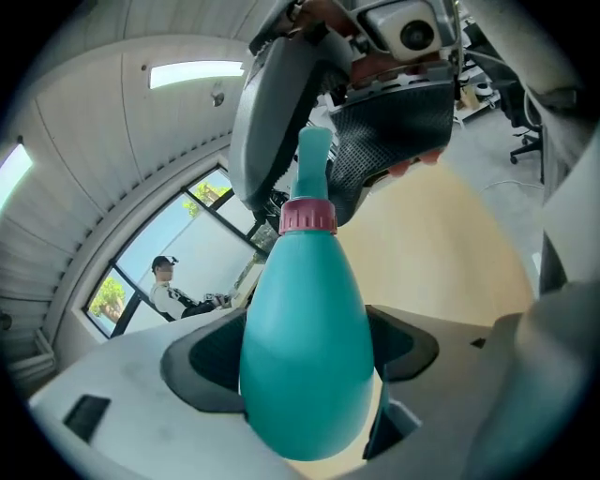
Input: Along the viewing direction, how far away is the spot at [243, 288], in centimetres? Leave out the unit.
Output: 163.3
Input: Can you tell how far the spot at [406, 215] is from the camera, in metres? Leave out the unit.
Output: 0.388
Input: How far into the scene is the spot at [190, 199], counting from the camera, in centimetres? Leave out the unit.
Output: 211.9
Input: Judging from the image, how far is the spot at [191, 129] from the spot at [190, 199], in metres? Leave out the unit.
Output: 1.191
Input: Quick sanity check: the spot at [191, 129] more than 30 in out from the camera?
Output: Yep
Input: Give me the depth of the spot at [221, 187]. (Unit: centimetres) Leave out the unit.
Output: 257.2
